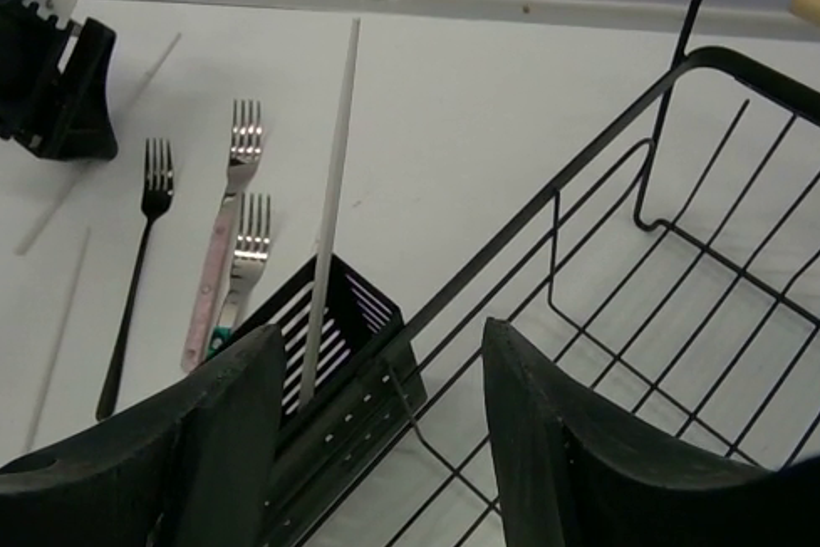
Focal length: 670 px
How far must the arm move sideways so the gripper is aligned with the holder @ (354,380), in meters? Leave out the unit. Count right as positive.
-0.015
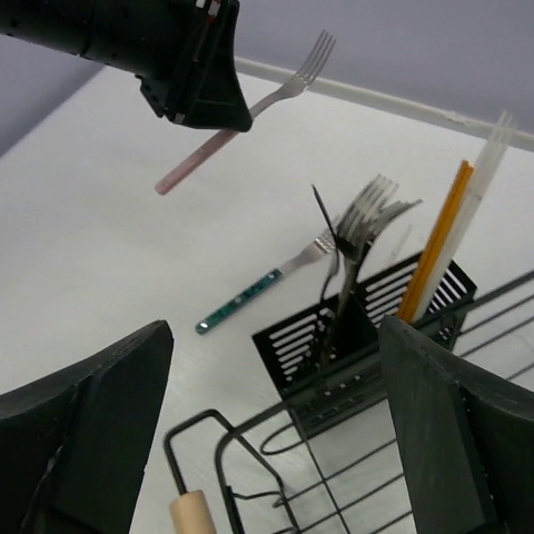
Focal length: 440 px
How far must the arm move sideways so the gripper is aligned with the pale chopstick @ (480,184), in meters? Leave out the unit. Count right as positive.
0.128
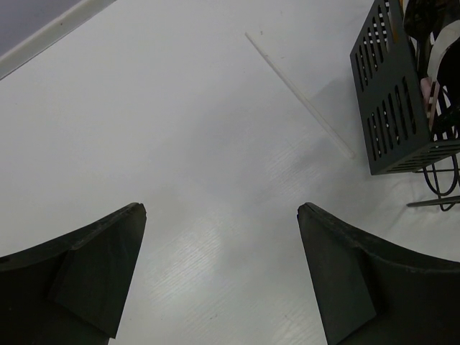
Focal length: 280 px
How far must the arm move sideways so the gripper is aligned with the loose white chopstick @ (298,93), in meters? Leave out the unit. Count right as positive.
0.097
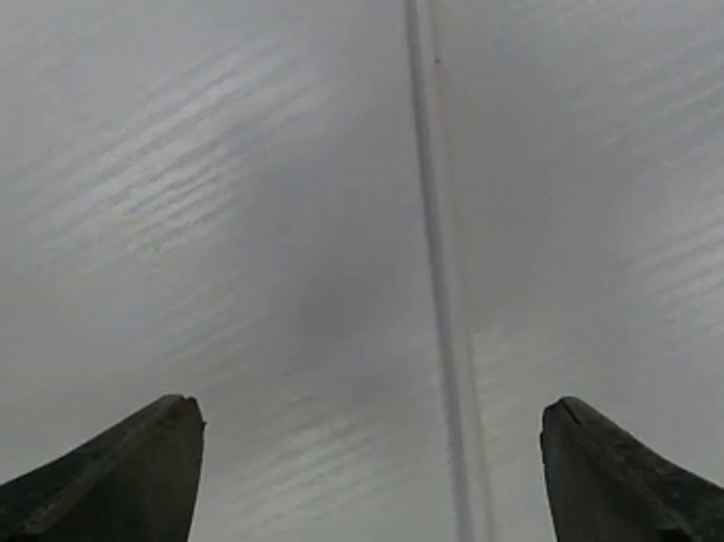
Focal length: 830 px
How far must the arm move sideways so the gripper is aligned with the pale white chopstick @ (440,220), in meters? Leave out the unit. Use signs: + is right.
0.015
